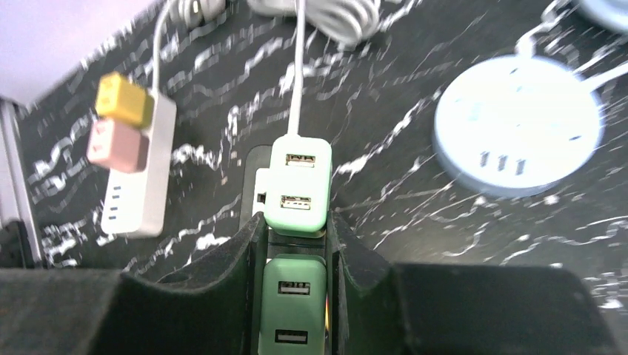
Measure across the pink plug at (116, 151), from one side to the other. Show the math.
True span ~ 4.3 cm
Edges: (113, 169), (123, 124)
Apparent span = sqrt((123 - 113)**2 + (169 - 124)**2) = 46 px
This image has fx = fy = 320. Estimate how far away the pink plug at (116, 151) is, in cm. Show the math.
Depth = focal length * true span / apparent span = 320 * 4.3 / 46 = 29.9 cm
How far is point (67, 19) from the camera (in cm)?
44.7
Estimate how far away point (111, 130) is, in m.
0.29
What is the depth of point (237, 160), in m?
0.33
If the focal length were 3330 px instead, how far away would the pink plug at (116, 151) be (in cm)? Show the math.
Depth = focal length * true span / apparent span = 3330 * 4.3 / 46 = 311.3 cm
